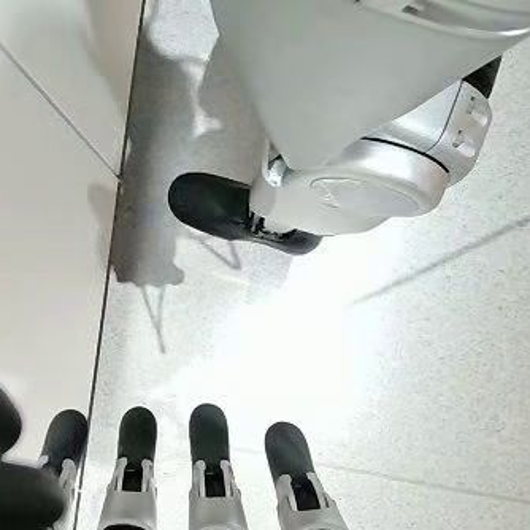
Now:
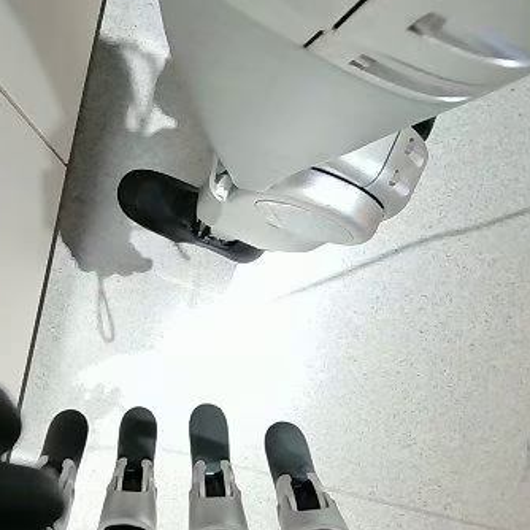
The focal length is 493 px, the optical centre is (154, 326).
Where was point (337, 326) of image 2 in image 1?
[405, 310]
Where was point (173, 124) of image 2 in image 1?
[218, 125]
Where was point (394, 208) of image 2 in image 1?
[459, 172]
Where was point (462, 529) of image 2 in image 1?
out of view
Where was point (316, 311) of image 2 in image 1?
[381, 297]
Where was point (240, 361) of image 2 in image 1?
[304, 354]
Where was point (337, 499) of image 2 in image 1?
[422, 491]
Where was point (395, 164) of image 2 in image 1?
[458, 125]
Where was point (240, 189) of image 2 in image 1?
[294, 171]
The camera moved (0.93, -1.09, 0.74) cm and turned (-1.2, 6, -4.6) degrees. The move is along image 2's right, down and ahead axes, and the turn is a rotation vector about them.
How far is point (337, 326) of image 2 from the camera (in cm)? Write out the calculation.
In image 1: (405, 310)
Lens distortion: small
Without the rotation = (405, 310) rotated by (1.2, -6, 4.6) degrees = (344, 318)
Disparity in y = 318 − 326 = -8 px, too small to triangulate
Depth ≈ 63.6 cm
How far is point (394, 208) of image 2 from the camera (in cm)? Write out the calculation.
In image 1: (459, 172)
Lens distortion: too large to triangulate
Depth ≈ 32.6 cm
